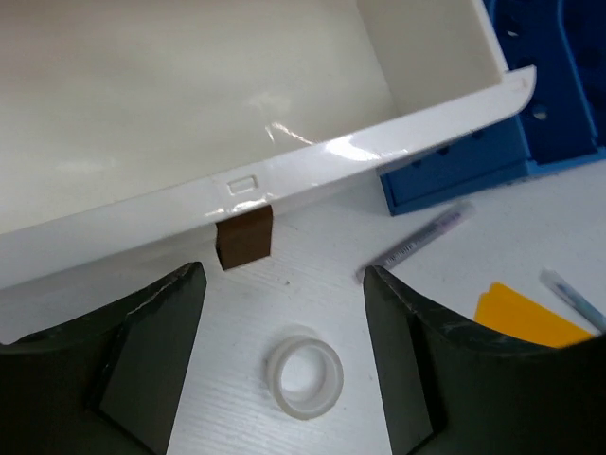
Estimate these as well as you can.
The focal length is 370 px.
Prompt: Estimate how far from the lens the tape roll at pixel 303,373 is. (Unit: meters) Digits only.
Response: 0.260

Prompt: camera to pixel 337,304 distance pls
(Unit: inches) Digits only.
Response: 10.9

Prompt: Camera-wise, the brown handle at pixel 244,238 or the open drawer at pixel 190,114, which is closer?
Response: brown handle

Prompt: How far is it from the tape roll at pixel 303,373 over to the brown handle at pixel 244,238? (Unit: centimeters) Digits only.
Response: 16.1

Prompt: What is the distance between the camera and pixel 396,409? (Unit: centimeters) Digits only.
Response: 10.0

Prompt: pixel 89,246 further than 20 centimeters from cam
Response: No.

